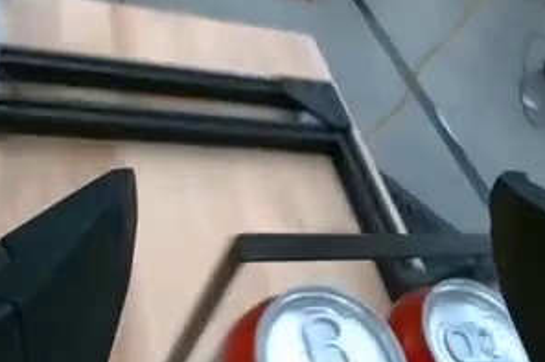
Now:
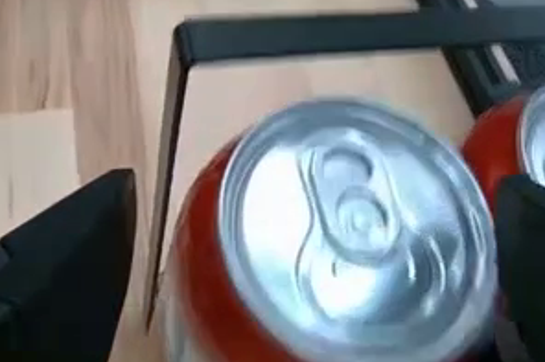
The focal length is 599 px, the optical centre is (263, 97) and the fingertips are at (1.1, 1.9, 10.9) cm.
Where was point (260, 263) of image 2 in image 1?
out of view
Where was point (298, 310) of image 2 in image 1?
out of view
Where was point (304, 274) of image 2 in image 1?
out of view
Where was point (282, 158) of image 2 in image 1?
[289, 320]
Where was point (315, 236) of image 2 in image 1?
out of view
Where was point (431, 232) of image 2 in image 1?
out of view
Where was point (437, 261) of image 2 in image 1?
out of view
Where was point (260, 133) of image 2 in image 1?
[278, 303]
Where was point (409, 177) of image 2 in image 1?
[360, 337]
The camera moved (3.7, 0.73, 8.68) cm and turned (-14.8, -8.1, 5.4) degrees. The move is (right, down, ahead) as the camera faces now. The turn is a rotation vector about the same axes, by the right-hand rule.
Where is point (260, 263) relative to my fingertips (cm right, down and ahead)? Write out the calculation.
Match in image 1: out of view, so can't triangulate
Depth by eye ~ 10.1 cm
Right of the camera = (x - centre x) * depth / focal length = (260 - 263) * 10.1 / 599 = -0.1 cm
Down from the camera = (y - centre y) * depth / focal length = (263 - 97) * 10.1 / 599 = 2.8 cm
Offset = (right, down, depth) - fingertips = (-0.1, 2.8, 10.1) - (1.1, 1.9, 10.9) = (-1.2, 0.9, -0.8) cm
Is that point where the fingertips would close? yes
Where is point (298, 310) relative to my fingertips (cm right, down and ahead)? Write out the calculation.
Match in image 1: out of view, so can't triangulate
Depth by eye ~ 9.8 cm
Right of the camera = (x - centre x) * depth / focal length = (298 - 263) * 9.8 / 599 = 0.6 cm
Down from the camera = (y - centre y) * depth / focal length = (310 - 97) * 9.8 / 599 = 3.5 cm
Offset = (right, down, depth) - fingertips = (0.6, 3.5, 9.8) - (1.1, 1.9, 10.9) = (-0.5, 1.6, -1.1) cm
Is that point where the fingertips would close? maybe
